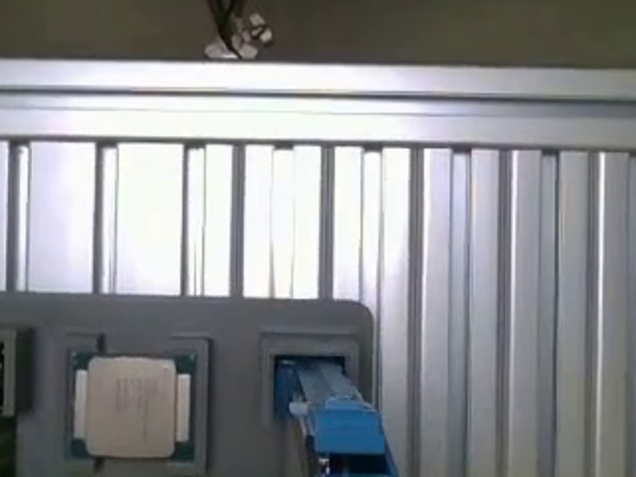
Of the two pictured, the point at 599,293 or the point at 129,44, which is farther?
the point at 129,44

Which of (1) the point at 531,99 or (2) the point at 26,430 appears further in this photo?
(1) the point at 531,99

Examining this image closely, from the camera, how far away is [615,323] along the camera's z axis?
352mm

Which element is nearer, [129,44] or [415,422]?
[415,422]

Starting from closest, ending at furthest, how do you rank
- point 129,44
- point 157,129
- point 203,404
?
point 203,404 → point 157,129 → point 129,44

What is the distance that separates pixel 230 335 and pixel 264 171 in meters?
0.074

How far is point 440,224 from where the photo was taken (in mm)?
351

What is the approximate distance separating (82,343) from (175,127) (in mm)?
103

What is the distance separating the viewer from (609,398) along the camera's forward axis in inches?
13.79

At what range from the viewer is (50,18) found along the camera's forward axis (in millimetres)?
1189

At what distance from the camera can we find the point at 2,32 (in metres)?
1.184

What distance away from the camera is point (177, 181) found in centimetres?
34.6

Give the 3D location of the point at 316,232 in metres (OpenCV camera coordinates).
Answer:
(-0.001, -0.003, 0.348)

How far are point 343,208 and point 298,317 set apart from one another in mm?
53

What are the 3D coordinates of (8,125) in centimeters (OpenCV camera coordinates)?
(-13.8, -5.0, 34.3)

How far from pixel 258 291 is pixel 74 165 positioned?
0.100 meters

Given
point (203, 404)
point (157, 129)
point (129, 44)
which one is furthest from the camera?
point (129, 44)

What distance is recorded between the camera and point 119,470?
0.330 meters

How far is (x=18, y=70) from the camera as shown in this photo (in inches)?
13.52

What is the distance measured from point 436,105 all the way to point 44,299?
19.3cm

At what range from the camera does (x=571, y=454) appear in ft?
1.143

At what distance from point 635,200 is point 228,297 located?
187mm

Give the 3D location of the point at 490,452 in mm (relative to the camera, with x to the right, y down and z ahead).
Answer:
(76, 95, 346)
